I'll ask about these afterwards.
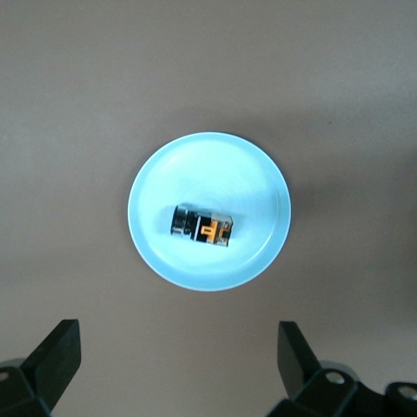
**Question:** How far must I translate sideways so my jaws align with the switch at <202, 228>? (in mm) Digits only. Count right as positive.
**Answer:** +13

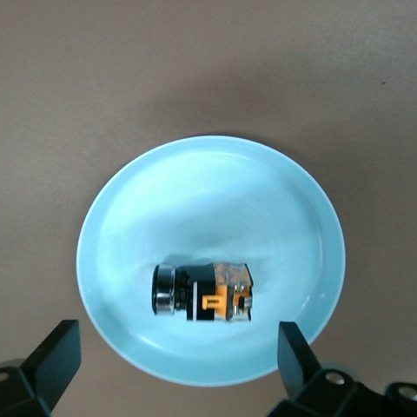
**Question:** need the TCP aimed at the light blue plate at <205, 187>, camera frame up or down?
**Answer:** up

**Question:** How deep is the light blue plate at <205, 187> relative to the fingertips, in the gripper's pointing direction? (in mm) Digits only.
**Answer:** 73

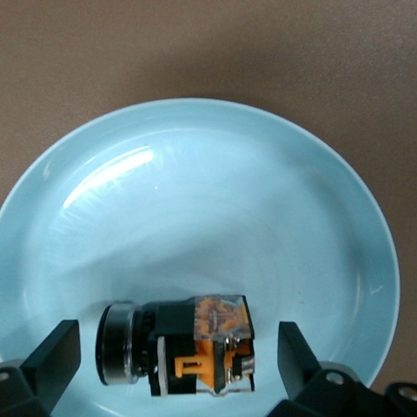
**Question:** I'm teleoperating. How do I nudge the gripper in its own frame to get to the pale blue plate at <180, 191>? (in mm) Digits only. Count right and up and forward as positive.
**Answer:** [+2, +72, -9]

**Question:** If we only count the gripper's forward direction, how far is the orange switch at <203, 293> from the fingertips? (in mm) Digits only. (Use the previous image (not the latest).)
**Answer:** 54

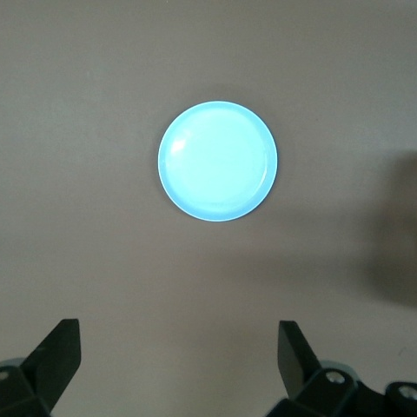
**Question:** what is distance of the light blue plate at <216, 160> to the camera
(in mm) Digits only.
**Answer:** 536

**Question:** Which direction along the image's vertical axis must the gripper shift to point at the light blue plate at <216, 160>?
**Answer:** up

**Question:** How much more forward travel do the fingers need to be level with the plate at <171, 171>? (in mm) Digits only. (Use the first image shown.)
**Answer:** 228

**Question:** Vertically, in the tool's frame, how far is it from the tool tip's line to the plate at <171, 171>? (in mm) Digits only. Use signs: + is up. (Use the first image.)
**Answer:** +90

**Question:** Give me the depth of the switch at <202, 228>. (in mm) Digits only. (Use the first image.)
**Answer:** 368

